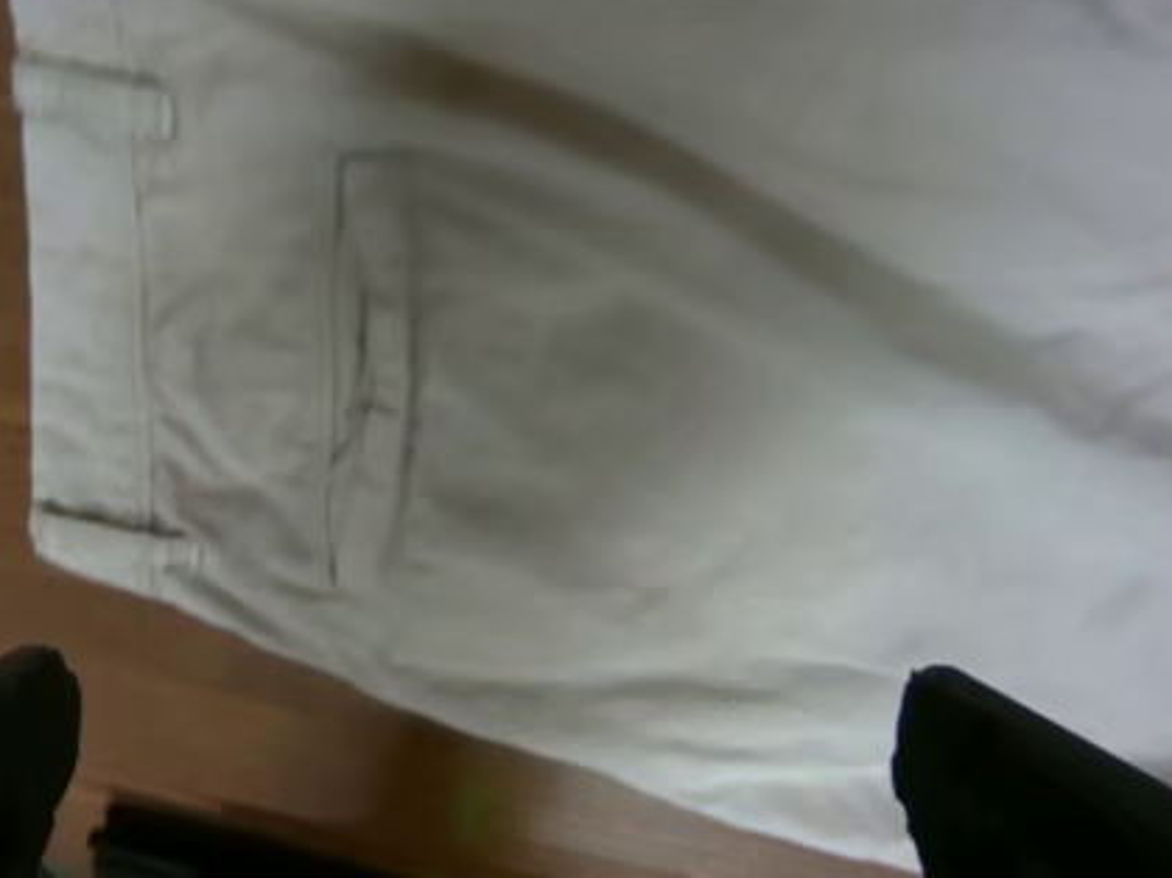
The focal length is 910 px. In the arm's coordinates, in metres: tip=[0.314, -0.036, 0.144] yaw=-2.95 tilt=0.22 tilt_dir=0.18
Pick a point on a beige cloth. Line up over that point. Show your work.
Beige cloth: pixel (709, 272)
Spot straight below the gripper: (623, 257)
Gap right in the image ≈ 0.021 m
Gap up in the image ≈ -0.002 m
Image right, in the arm's axes = (cos(yaw), sin(yaw)) = (cos(-2.95), sin(-2.95)) = (-0.982, -0.190)
Image up, in the arm's axes = (-sin(yaw), cos(yaw)) = (0.190, -0.982)
Move = gap right * image right + gap up * image up = 0.021 * (-0.982, -0.190) + (-0.002) * (0.190, -0.982) = (-0.021, -0.002) m
Target = tip + move = (0.314, -0.036) + (-0.021, -0.002) = (0.293, -0.038) m
Distance to move = sqrt((-0.021)^2 + (-0.002)^2) = 0.021 m
Lined up before moving (within 0.02 m)? 0.021 >= 0.02, so no
